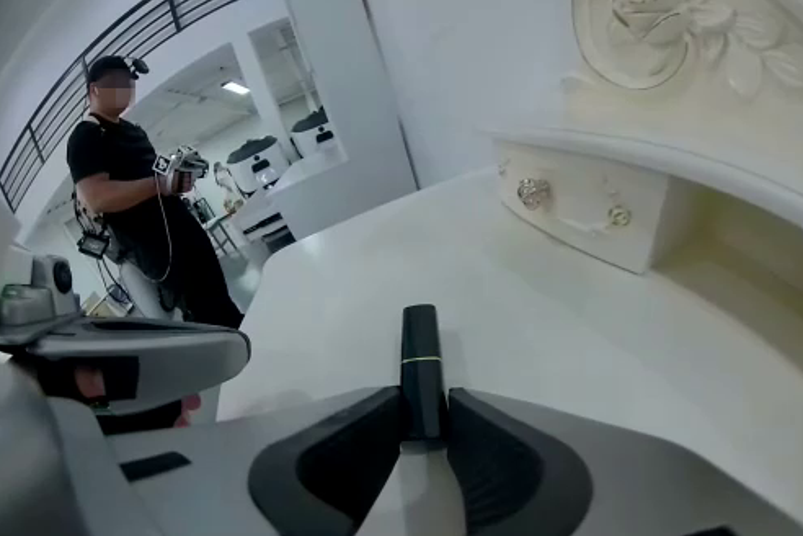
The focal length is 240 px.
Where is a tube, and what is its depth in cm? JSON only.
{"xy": [421, 340], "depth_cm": 12.2}
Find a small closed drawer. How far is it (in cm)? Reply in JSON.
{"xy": [580, 205], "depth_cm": 15.0}
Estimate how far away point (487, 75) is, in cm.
34.2
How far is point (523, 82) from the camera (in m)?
0.28
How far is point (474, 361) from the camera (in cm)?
12.7
